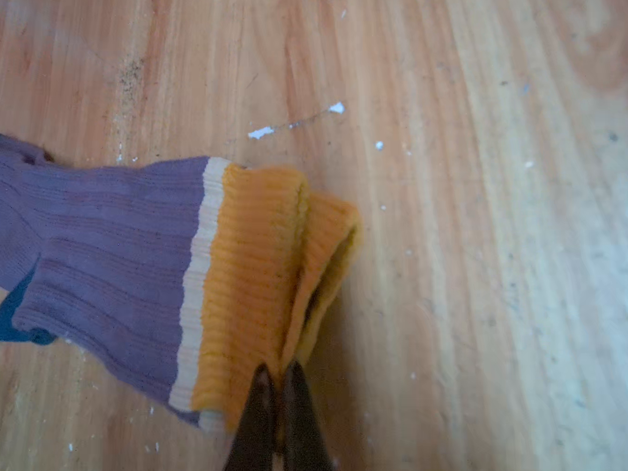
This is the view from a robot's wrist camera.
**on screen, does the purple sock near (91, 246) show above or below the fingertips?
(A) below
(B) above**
(B)

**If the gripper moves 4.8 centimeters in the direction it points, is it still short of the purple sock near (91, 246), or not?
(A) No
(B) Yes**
(B)

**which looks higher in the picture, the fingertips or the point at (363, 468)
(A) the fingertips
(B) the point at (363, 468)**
(A)

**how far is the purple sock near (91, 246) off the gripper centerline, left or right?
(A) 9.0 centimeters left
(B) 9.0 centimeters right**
(A)

